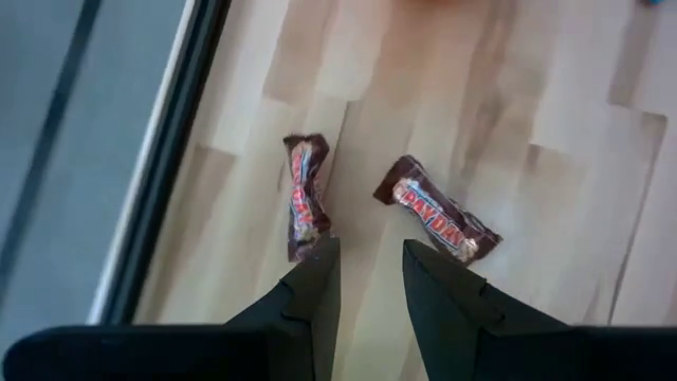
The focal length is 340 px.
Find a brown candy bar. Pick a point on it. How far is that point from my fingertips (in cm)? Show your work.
Where the fingertips would meet: pixel (373, 253), depth ~ 11.0 cm
Brown candy bar: pixel (461, 237), depth ~ 24.2 cm
Ahead = object depth - fingertip depth = 24.2 - 11.0 = 13.2 cm
Right of the fingertips ~ 7.5 cm
Down from the fingertips ~ 1.2 cm
Total distance = sqrt(ahead**2 + right**2 + down**2) = sqrt(13.2**2 + 7.5**2 + 1.2**2) = 15.2 cm
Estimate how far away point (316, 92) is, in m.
0.28
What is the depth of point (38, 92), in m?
1.26
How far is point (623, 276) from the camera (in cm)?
24.6
